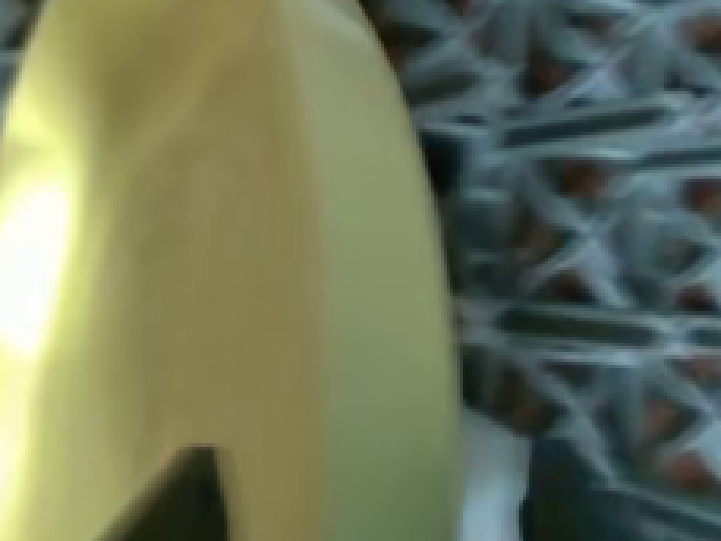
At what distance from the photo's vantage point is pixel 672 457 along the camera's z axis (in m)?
0.346

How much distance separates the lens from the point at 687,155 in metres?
0.344

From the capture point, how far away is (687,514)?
351mm

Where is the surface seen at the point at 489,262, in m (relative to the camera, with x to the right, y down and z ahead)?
(0.039, -0.003, 0.315)

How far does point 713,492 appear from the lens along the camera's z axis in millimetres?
360

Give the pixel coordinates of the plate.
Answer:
(206, 224)

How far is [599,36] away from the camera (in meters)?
0.331

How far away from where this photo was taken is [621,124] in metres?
0.334

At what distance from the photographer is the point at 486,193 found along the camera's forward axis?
1.028ft

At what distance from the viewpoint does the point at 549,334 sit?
0.325 m
